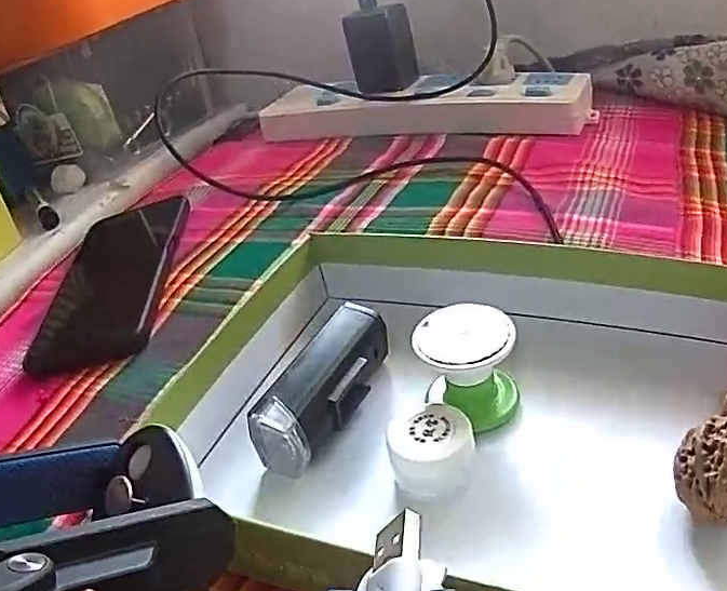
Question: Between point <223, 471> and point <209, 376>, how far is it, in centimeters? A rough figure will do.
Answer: 4 centimeters

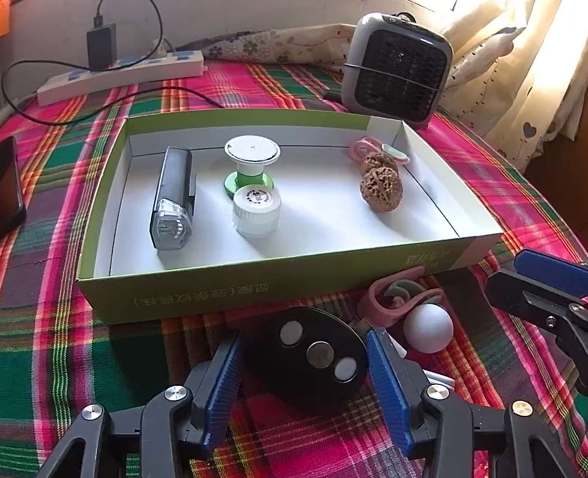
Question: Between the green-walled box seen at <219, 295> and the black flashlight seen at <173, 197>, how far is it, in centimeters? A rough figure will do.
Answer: 6 centimeters

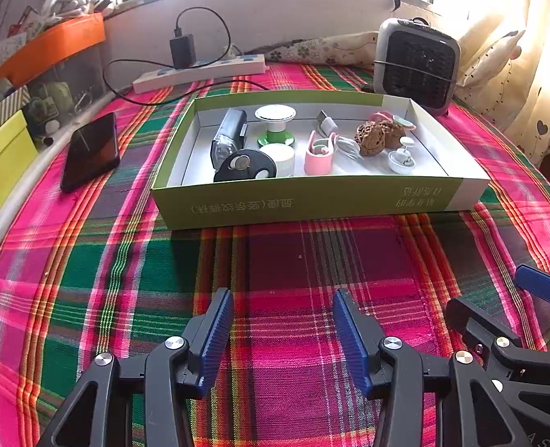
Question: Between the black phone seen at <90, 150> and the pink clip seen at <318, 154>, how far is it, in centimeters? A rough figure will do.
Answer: 26 centimeters

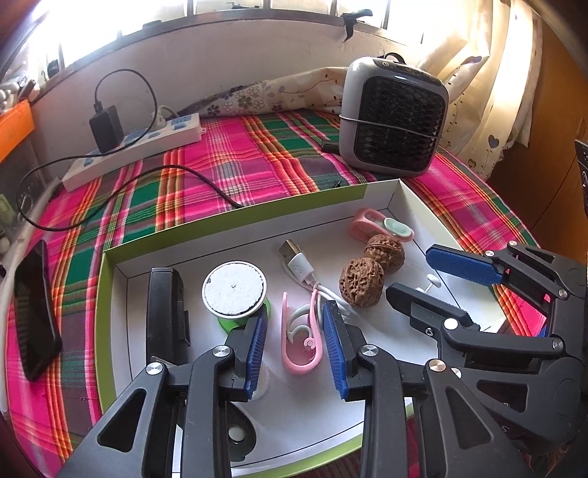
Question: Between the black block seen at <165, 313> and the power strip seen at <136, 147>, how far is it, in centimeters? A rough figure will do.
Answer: 28 centimeters

